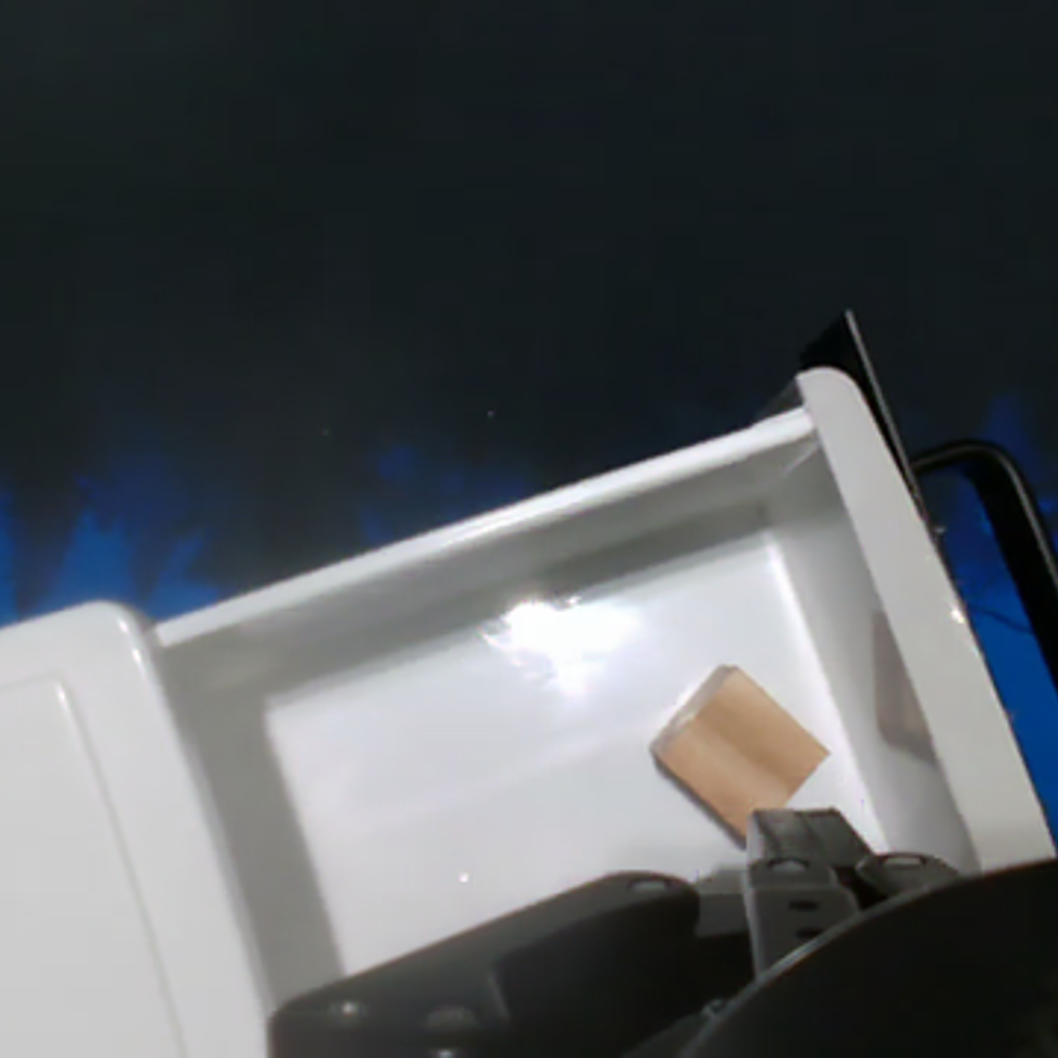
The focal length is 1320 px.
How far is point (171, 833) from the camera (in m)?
0.244
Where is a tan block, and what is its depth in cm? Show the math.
Location: (736, 747)
Edge pixels: (692, 798), (778, 706)
Size in the image = sqrt((778 - 692)^2 + (798 - 706)^2) = 126 px
Physical size ≈ 3.0 cm
Distance = focal length * physical size / size in the image = 1320 * 3.0 / 126 = 31.4 cm
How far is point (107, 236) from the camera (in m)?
0.460
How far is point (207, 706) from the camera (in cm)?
26.7
